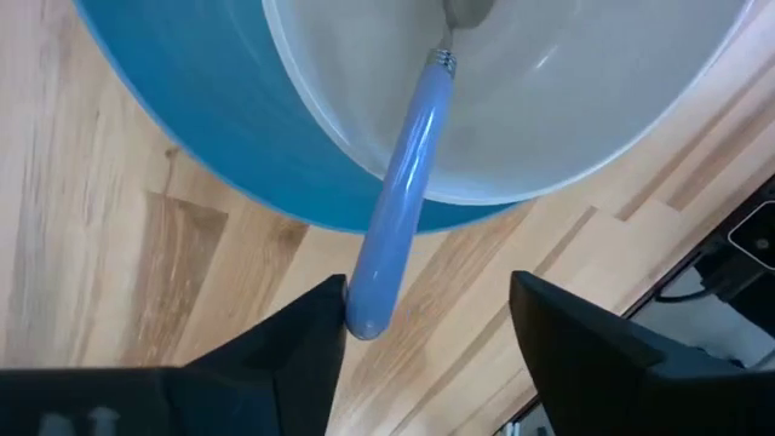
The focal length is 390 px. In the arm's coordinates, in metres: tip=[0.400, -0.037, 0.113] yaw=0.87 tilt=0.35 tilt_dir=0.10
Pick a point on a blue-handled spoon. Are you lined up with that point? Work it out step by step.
Blue-handled spoon: at (396, 218)
Spot straight below the gripper: (353, 137)
Error right in the image ≈ -0.008 m (measured in the arm's xy plane; from this camera angle, the point appears right of the landing spot)
Error up in the image ≈ 0.026 m (measured in the arm's xy plane; from this camera angle, the point appears below the landing spot)
Image right, in the arm's axes = (cos(yaw), sin(yaw)) = (cos(0.87), sin(0.87)) = (0.645, 0.764)
Image up, in the arm's axes = (-sin(yaw), cos(yaw)) = (-0.764, 0.645)
Move = error right × image right + error up × image up = -0.008 × (0.645, 0.764) + 0.026 × (-0.764, 0.645) = (-0.025, 0.011) m
Target = tip + move = (0.400, -0.037) + (-0.025, 0.011) = (0.375, -0.026) m
Distance to move = √((-0.025)² + 0.011²) = 0.027 m
Lined up (within 0.02 m)? 0.027 ≥ 0.02, so no
